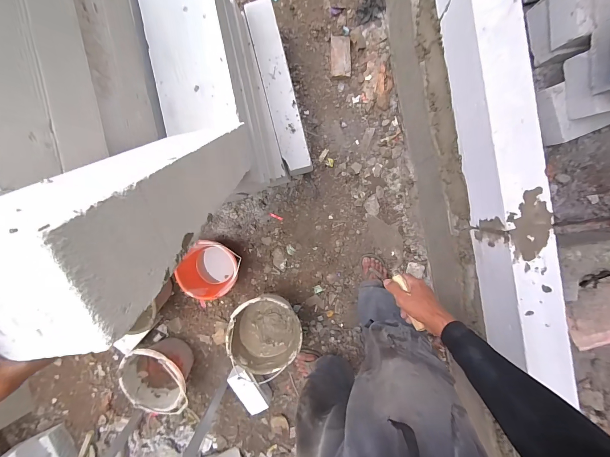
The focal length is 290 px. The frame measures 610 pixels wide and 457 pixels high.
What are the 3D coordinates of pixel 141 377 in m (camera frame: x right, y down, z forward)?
(-0.671, 0.612, 1.175)

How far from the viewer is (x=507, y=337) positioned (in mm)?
701

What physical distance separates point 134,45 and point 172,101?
5.47 inches

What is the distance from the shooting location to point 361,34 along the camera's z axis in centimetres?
105.2

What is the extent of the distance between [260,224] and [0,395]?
98.4 cm

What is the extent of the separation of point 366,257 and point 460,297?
37.3 centimetres

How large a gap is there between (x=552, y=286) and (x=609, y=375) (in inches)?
34.46

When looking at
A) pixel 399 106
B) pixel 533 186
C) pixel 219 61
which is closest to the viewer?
pixel 533 186

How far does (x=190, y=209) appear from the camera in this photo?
348 millimetres

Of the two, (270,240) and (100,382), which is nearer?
(270,240)

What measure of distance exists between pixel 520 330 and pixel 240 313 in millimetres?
824

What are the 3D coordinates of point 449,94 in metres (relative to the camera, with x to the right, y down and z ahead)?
(0.386, -0.357, 0.764)

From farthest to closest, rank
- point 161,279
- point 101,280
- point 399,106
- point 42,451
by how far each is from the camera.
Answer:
point 42,451, point 399,106, point 161,279, point 101,280

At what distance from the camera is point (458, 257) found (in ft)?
2.741

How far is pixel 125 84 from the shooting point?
24.68 inches

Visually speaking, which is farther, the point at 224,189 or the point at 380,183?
the point at 380,183

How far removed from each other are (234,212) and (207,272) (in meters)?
0.316

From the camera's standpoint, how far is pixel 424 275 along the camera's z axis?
1.145 metres

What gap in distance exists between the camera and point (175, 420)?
1.278 m

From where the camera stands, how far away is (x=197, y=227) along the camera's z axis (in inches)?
14.11

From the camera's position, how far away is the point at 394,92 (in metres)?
1.077

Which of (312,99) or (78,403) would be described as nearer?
(312,99)

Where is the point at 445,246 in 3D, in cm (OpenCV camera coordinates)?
(43.9, 5.5, 89.6)
